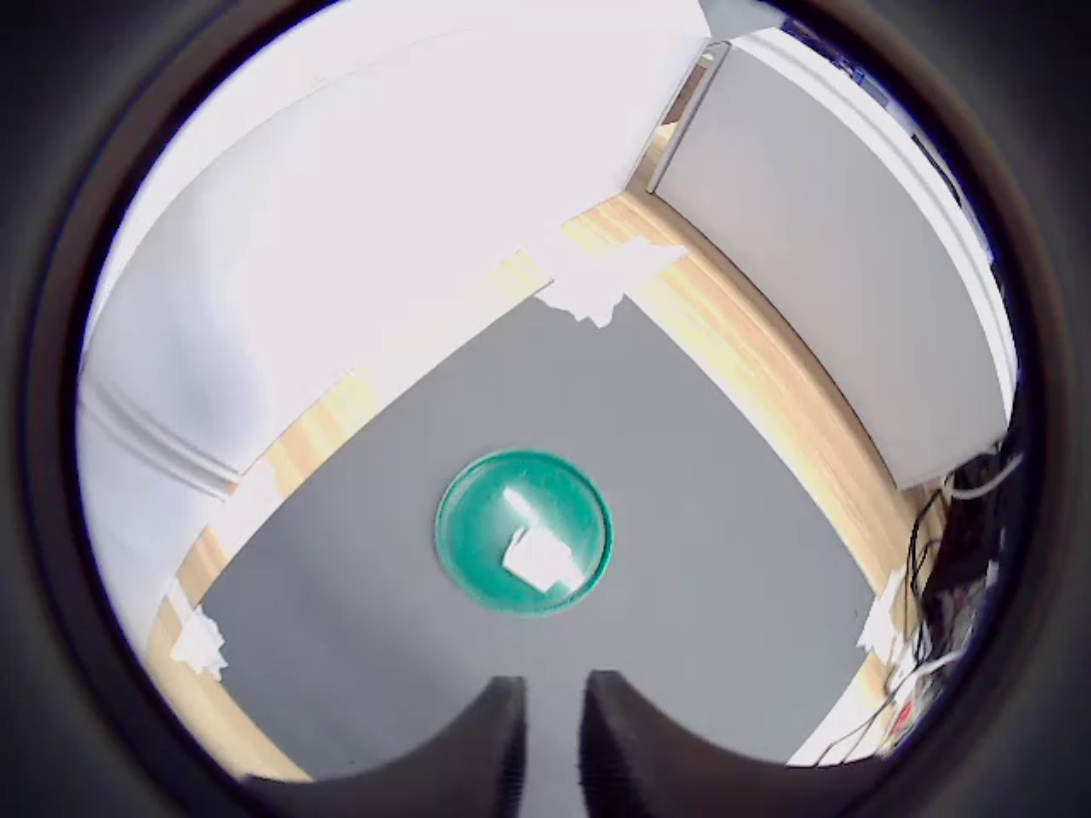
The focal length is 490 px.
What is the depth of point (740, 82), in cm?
18.2
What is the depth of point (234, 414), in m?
0.17
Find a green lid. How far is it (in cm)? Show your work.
Pixel: (524, 532)
Edges: (435, 532), (611, 532)
Size in pixels = 611 - 435 = 176 px
Physical size: about 8.8 cm
Depth = focal length * physical size / size in pixels = 490 * 8.8 / 176 = 24.5 cm
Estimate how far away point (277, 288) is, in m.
0.14
